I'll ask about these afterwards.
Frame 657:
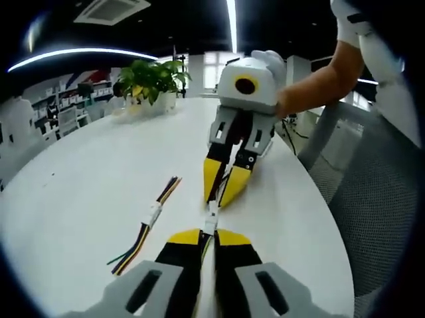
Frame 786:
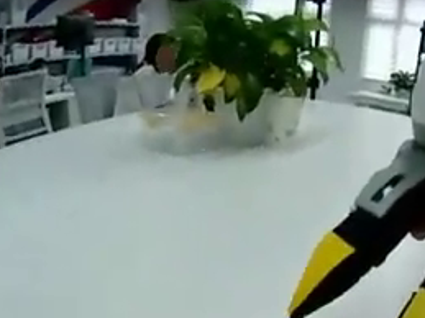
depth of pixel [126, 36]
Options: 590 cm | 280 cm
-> 590 cm
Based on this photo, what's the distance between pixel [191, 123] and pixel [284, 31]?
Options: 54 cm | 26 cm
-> 26 cm
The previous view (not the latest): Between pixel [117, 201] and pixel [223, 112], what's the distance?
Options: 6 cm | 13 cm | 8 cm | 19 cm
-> 19 cm
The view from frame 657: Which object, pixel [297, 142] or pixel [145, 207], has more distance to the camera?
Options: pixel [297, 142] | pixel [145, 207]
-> pixel [297, 142]
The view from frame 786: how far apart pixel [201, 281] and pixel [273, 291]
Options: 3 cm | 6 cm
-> 6 cm
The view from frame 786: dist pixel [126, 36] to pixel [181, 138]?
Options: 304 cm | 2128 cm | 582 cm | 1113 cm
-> 582 cm
